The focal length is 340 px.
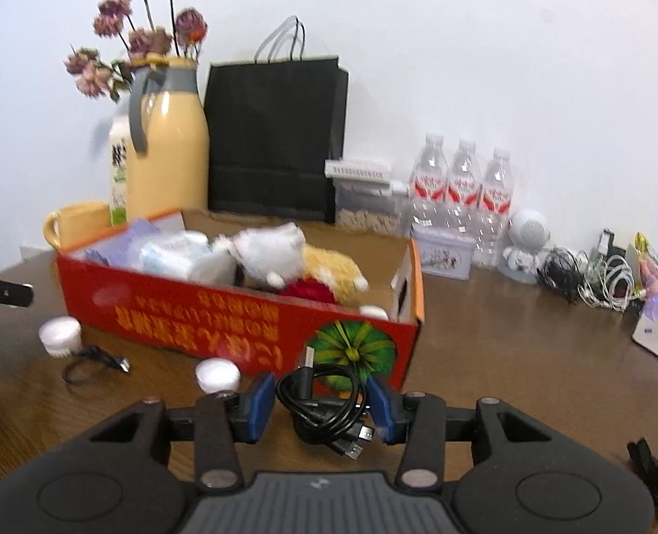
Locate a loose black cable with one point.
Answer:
(90, 364)

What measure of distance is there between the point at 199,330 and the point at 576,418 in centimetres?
31.5

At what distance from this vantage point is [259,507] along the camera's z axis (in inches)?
1.75

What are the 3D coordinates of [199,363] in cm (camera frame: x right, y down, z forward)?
(-10.0, 7.2, 24.0)

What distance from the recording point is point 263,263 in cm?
27.4

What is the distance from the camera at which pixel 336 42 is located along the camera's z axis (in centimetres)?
56.0

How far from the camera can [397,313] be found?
308mm

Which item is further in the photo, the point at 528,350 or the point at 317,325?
the point at 528,350

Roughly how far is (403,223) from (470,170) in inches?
6.40

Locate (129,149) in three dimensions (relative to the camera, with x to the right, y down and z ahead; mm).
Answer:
(-300, -186, 434)

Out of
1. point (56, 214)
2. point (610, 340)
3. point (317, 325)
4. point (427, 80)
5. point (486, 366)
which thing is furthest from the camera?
point (427, 80)

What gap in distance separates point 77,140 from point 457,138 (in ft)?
3.215

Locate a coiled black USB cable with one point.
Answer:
[322,409]

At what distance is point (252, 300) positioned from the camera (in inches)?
8.27

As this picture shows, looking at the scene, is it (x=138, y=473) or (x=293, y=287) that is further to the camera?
(x=293, y=287)

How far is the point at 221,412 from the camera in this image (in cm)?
8.0

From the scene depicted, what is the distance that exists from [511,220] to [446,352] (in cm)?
37.8

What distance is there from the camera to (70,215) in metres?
0.398

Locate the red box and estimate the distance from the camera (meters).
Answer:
(238, 325), 0.220 meters

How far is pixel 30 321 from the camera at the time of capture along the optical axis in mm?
251
